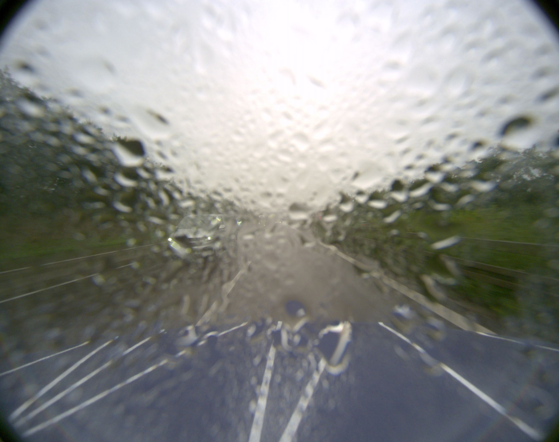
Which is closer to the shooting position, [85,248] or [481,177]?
[85,248]

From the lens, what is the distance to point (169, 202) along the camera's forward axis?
3511 centimetres

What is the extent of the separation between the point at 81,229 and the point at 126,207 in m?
10.6

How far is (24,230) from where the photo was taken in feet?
46.0

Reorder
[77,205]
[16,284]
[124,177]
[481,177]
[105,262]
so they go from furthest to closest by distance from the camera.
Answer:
[481,177] → [124,177] → [77,205] → [105,262] → [16,284]

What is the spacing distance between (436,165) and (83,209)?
2112 inches

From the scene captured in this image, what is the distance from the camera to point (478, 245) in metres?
4.28

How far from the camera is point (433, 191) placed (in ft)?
123

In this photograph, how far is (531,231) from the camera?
354 centimetres

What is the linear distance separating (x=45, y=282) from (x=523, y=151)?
46.5 m

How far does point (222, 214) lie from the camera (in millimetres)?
65941

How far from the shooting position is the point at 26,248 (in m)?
12.6

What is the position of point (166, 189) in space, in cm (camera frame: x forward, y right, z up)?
(3280, -1905, 569)

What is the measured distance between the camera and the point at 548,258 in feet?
9.77

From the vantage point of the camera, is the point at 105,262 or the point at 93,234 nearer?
the point at 105,262

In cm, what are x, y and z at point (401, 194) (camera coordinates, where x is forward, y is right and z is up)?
(4761, 2923, 697)

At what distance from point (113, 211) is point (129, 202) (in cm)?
588

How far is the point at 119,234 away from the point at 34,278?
16078 mm

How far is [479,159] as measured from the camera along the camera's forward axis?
33.7 m

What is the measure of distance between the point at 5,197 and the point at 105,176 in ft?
22.7

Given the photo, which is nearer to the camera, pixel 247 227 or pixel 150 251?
pixel 150 251

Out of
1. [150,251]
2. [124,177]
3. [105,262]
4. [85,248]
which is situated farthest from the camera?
[124,177]

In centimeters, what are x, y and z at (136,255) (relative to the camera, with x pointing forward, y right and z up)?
(1035, -761, -172)
